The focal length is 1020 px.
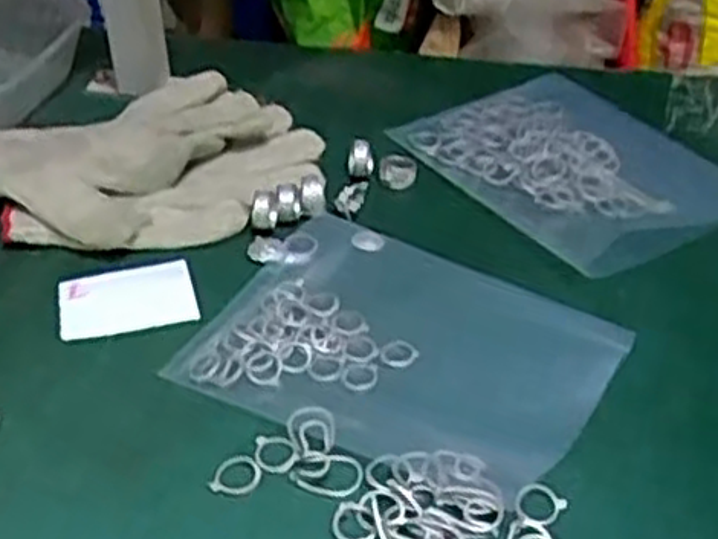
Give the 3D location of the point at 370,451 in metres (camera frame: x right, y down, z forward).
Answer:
(0.005, 0.084, 0.472)

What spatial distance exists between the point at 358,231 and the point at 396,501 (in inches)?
7.94

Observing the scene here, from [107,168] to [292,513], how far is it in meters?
0.29

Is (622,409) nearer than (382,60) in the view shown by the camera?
Yes

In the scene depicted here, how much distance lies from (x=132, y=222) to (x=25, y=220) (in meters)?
0.06

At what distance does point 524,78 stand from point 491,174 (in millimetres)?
133

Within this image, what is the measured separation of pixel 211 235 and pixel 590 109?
0.29m

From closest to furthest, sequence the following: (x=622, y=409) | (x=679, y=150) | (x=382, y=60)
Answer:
(x=622, y=409) → (x=679, y=150) → (x=382, y=60)

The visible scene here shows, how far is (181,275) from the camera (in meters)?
0.58

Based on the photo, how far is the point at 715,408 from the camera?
1.641ft

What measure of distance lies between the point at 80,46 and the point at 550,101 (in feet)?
1.23

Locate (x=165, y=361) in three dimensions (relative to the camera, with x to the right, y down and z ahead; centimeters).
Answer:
(-10.1, 4.8, 53.3)

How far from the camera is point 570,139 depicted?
0.67 meters

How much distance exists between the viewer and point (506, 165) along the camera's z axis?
2.159ft

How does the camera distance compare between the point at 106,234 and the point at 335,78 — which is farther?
the point at 335,78

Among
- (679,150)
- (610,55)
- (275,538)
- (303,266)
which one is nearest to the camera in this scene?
(275,538)

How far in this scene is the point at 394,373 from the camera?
0.52m

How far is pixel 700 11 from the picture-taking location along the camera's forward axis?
1535mm

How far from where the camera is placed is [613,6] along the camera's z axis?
5.230 ft

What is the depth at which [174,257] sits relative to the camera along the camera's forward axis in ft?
1.97

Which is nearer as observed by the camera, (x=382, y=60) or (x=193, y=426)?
(x=193, y=426)

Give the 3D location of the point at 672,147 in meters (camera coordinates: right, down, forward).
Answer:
(0.202, -0.079, 0.653)

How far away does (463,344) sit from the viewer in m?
0.53
